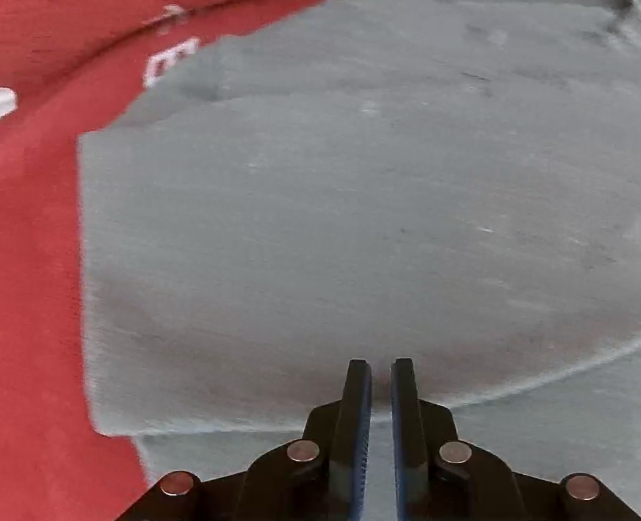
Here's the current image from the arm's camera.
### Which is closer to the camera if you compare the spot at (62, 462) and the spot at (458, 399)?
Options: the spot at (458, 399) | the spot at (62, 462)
the spot at (458, 399)

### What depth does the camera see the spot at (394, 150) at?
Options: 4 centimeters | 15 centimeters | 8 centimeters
15 centimeters

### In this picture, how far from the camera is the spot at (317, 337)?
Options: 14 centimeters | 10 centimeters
14 centimeters

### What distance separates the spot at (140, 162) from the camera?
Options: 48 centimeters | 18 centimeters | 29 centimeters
18 centimeters

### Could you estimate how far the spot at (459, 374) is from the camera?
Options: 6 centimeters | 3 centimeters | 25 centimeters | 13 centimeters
13 centimeters

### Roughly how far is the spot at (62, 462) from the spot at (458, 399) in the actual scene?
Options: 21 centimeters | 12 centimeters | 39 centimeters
21 centimeters

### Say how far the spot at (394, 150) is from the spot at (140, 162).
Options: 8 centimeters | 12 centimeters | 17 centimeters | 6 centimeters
12 centimeters

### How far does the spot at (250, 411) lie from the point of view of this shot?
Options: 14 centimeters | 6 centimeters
14 centimeters

